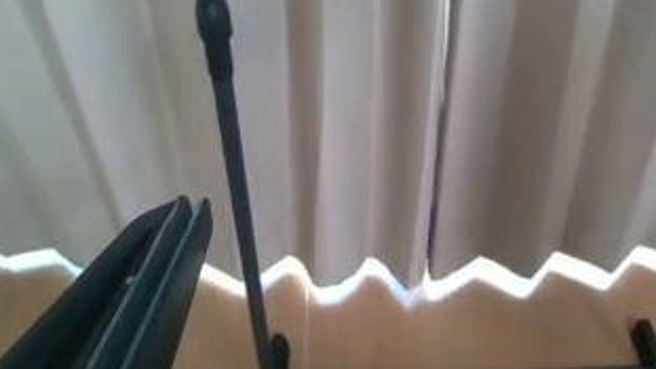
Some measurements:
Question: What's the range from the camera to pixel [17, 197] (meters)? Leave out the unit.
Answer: 1.415

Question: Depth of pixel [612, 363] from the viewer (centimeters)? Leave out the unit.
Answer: 133.9

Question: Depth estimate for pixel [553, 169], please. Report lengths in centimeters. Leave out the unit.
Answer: 131.9

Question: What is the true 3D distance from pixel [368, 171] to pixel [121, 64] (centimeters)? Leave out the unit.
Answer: 47.2

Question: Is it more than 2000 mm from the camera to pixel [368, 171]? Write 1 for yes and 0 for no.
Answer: 0

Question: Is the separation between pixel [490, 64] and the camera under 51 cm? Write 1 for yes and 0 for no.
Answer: 0

